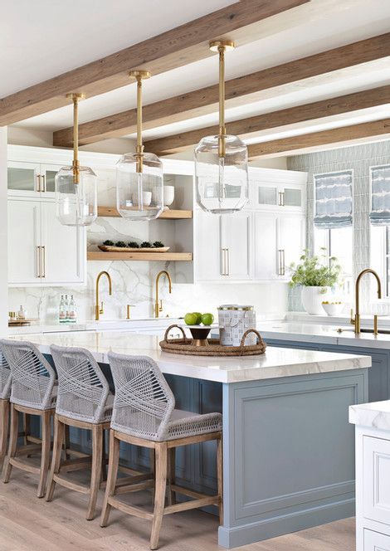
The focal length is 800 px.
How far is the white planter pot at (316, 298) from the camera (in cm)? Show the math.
Edge pixels: (315, 286), (315, 315)
True span ~ 30.6 cm
Apparent span = 315 - 286 = 29 px
Distance = focal length * true span / apparent span = 800 * 30.6 / 29 = 844.1 cm
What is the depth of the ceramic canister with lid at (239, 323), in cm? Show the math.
Edge pixels: (235, 304), (235, 346)
True span ~ 24.1 cm
Apparent span = 346 - 304 = 42 px
Distance = focal length * true span / apparent span = 800 * 24.1 / 42 = 459.0 cm
